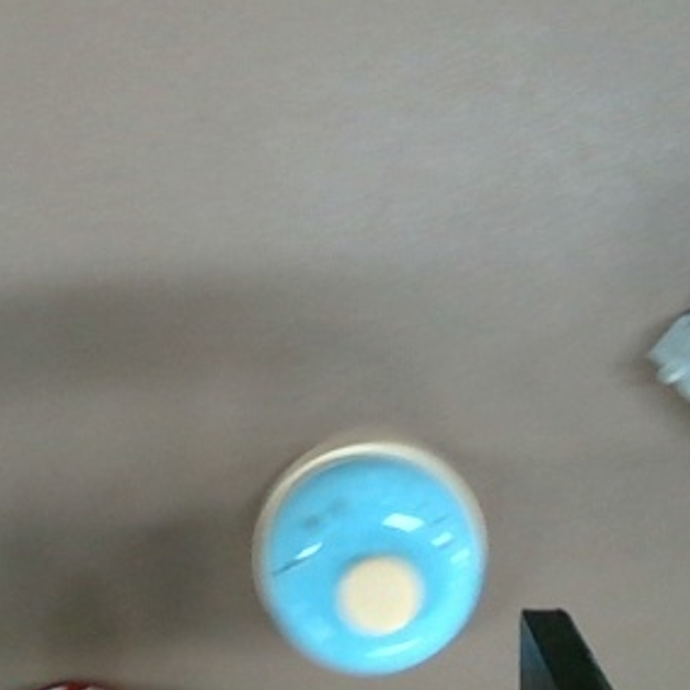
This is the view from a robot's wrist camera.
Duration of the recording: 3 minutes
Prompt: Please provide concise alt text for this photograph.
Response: Glossy blue round object on a grey surface

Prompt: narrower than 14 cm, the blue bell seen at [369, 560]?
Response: Yes.

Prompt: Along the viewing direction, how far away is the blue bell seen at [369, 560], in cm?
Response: 23.5 cm.

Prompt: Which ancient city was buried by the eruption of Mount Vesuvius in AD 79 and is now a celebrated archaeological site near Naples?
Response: Pompeii

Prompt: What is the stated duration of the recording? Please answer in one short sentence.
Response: The recording lasts 3 minutes.

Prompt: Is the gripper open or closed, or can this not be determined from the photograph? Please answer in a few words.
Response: It cannot be determined.

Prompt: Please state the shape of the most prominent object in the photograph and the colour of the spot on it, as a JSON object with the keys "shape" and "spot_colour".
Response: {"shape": "round", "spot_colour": "cream"}

